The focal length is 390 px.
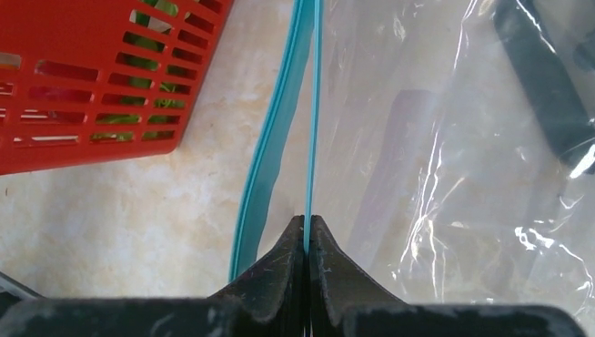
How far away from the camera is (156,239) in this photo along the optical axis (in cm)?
39.9

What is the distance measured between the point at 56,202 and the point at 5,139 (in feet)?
0.841

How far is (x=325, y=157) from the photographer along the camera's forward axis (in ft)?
1.064

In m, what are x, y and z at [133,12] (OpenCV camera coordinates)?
(-0.113, -0.108, 0.276)

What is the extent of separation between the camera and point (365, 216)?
12.22 inches

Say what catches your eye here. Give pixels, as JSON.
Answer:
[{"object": "clear zip-top bag", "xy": [498, 148]}]

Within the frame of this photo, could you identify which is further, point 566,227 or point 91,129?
point 91,129

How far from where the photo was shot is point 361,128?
31.2 cm

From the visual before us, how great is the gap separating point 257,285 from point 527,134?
0.250 meters

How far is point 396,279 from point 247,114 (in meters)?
0.188

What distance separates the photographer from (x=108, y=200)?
426 millimetres

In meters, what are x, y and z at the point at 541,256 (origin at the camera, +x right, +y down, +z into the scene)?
(0.167, 0.060, 0.259)

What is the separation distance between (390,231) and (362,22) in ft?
0.549

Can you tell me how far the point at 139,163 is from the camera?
1.338 ft

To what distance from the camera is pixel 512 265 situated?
267 millimetres

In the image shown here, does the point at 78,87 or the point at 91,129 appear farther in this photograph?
the point at 91,129

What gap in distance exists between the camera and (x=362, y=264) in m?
0.311

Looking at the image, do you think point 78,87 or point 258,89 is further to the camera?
point 258,89
